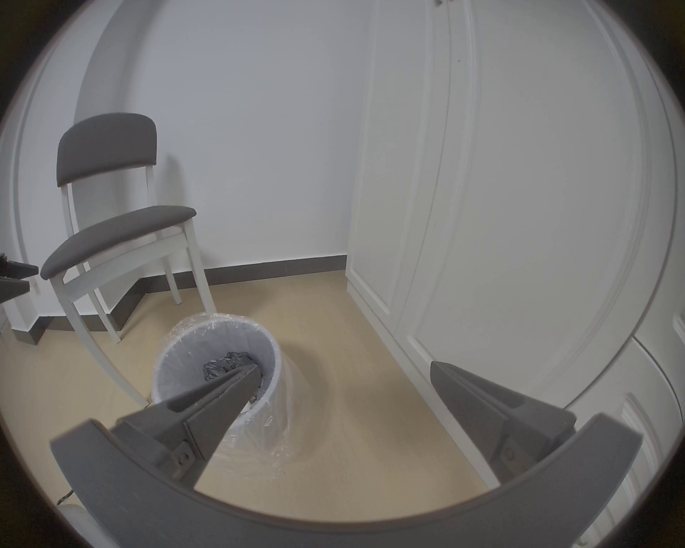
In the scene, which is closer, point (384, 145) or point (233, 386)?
point (233, 386)

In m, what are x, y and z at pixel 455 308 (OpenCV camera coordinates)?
(0.221, 0.066, 0.325)

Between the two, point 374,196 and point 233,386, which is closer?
point 233,386

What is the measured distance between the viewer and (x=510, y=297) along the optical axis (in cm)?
22.3

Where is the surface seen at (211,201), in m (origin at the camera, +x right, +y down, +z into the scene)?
(-0.559, -0.313, 0.657)

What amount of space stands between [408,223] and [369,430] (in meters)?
0.515

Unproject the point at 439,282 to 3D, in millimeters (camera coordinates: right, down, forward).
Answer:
(201, 15, 359)

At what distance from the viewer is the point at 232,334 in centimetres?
34.6

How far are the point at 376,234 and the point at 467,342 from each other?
0.393 meters

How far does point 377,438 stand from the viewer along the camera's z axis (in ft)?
1.152

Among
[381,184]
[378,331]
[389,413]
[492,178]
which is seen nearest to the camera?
[492,178]

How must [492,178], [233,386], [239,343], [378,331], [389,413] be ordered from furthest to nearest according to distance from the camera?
1. [378,331]
2. [389,413]
3. [239,343]
4. [492,178]
5. [233,386]

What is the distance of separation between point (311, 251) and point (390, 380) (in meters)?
0.696

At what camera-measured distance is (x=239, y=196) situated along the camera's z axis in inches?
27.38

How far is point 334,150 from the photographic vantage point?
73.5cm

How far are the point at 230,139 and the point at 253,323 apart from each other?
732 mm

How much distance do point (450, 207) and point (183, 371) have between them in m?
0.588

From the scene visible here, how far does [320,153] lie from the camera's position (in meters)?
0.725

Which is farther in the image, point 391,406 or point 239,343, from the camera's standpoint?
point 391,406

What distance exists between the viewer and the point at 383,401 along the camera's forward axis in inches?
17.23

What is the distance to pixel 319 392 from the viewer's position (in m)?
0.452

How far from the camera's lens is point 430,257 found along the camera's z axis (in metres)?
0.375

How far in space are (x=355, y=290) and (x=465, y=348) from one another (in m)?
0.529
